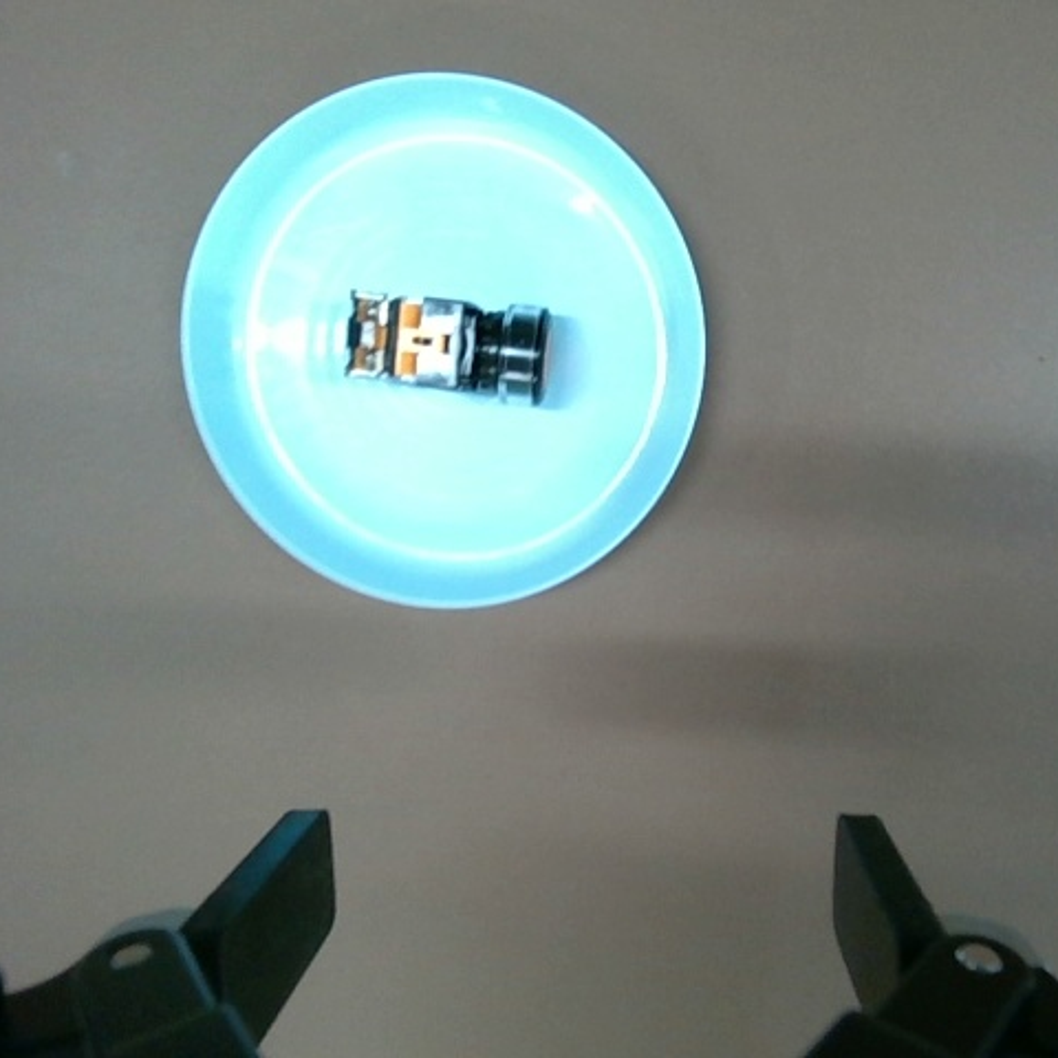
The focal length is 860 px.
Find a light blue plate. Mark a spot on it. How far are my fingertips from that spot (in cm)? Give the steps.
Where the fingertips would meet: at (583, 861), depth ≈ 16.4 cm
Light blue plate: at (441, 186), depth ≈ 30.6 cm
Forward = object depth - fingertip depth = 30.6 - 16.4 = 14.2 cm
Right of the fingertips ≈ -6.0 cm
Down from the fingertips ≈ -18.9 cm
Straight-line distance = √(forward² + right² + down²) = √(14.2² + (-6.0)² + (-18.9)²) = 24.4 cm
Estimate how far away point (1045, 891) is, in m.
0.35
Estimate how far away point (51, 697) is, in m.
0.34
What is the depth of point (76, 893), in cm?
35.1
